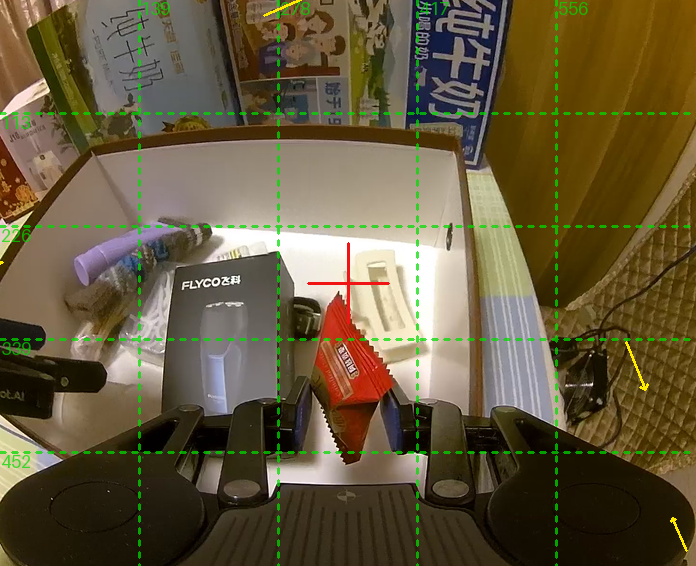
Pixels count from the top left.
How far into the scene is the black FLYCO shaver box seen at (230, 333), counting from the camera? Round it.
8in
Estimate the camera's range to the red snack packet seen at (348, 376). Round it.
5in
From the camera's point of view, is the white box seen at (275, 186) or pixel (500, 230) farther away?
pixel (500, 230)
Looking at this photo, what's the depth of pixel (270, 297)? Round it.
8in
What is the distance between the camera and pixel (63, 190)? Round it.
10in
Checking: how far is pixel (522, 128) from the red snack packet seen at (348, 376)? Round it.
19in
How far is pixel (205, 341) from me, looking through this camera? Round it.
8in
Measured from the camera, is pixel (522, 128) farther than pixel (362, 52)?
yes
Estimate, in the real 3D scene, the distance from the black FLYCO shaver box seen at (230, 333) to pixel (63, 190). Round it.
9in
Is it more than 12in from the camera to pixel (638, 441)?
yes
